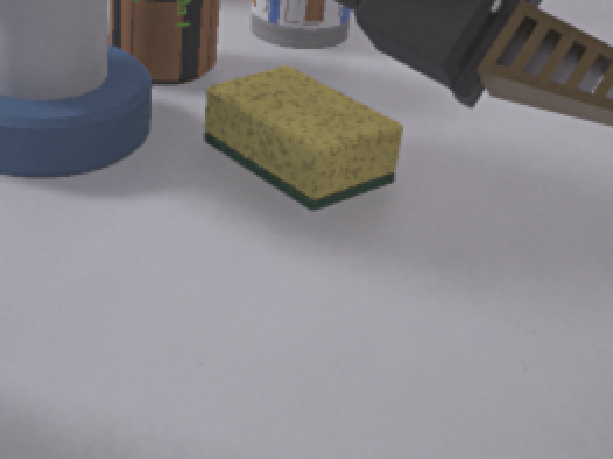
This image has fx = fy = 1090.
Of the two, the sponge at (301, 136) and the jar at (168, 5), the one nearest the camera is the sponge.
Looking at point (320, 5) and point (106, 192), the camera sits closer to point (106, 192).
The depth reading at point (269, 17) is twenty-nine inches.
